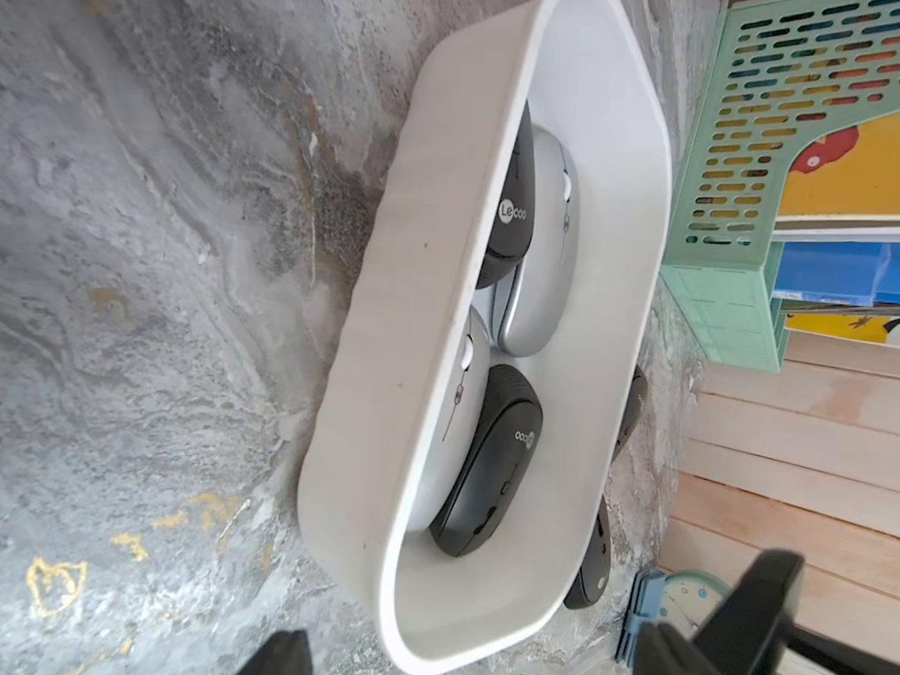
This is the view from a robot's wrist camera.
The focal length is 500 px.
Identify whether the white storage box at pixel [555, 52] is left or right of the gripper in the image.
right

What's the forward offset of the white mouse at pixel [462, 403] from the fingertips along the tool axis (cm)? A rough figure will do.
12cm

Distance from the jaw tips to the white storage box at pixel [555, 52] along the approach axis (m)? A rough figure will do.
0.17m

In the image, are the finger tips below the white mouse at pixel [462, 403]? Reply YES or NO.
YES

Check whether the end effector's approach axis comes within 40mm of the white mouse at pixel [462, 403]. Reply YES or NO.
YES

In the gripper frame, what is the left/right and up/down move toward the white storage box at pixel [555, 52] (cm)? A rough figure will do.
right: 3cm, up: 10cm

